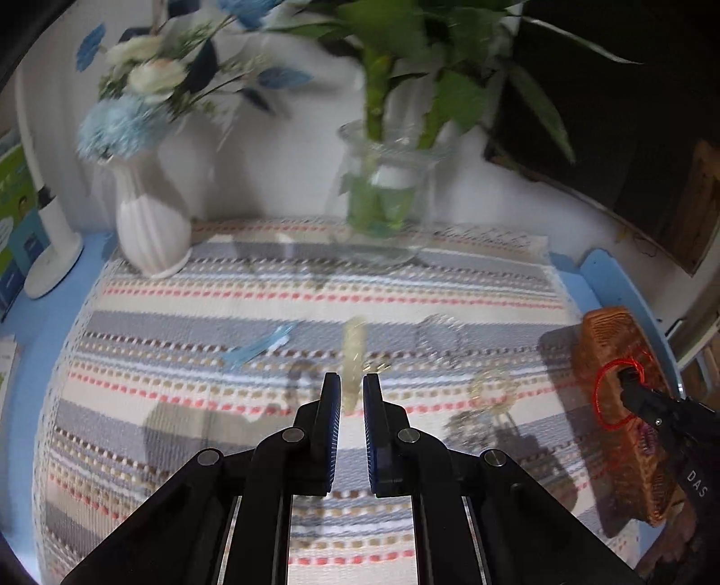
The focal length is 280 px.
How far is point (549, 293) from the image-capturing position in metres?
0.350

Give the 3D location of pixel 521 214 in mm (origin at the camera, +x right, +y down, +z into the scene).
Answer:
(280, -154, 383)

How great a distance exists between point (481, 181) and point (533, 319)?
0.208m

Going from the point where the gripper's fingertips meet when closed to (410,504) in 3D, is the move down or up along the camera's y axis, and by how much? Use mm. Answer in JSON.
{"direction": "down", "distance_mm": 116}

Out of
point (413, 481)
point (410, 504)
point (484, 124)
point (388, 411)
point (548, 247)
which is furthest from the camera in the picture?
point (548, 247)

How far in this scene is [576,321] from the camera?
32.2cm

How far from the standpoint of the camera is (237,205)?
1.167ft

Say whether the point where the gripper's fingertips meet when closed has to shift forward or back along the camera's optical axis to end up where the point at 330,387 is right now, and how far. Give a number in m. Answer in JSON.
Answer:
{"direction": "back", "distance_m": 0.024}

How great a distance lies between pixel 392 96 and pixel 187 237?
29.2cm

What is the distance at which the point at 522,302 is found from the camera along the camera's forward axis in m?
0.329

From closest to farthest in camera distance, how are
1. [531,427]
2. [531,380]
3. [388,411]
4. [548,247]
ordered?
1. [388,411]
2. [531,427]
3. [531,380]
4. [548,247]

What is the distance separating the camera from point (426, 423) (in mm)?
216

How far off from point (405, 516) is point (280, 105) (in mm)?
426

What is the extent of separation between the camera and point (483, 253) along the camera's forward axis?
1.261 feet

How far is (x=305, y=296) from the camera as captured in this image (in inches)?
11.38

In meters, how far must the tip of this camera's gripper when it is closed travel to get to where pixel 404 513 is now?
0.132

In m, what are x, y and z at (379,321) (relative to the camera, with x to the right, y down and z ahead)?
(0.026, 0.015, 0.281)

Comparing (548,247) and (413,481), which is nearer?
(413,481)

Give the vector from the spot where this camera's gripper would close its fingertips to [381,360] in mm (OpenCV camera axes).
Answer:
(26, 15, 121)

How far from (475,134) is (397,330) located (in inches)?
10.89

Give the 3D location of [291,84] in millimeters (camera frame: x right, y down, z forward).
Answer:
(-64, -230, 213)

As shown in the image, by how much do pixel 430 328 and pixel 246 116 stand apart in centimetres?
33.0

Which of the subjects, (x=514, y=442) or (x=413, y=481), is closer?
(x=413, y=481)

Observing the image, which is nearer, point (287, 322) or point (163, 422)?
point (163, 422)

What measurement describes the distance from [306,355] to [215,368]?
0.085 m

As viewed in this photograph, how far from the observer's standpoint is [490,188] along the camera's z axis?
1.154 feet

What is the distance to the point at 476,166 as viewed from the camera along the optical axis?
1.067 feet
